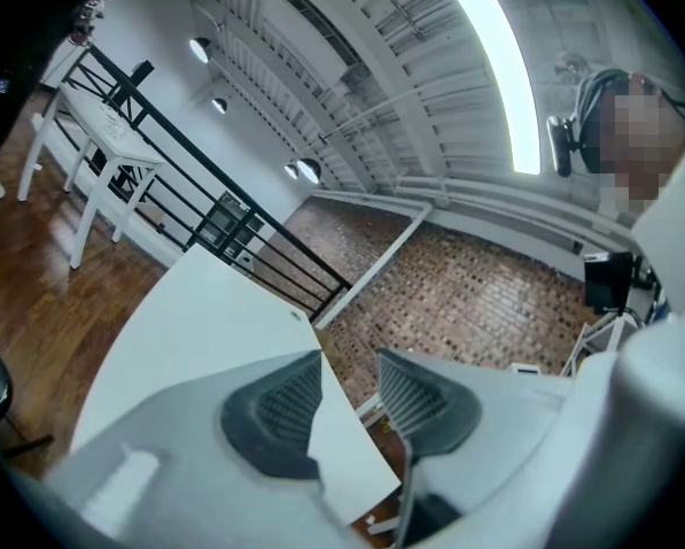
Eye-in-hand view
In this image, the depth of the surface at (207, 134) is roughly 287 cm.
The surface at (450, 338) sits 124 cm from the camera.
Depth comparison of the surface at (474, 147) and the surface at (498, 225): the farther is the surface at (498, 225).
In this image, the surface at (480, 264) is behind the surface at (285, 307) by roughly 68 cm.
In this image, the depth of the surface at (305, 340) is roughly 60 cm.
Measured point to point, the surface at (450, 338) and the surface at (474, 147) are 180 cm apart.
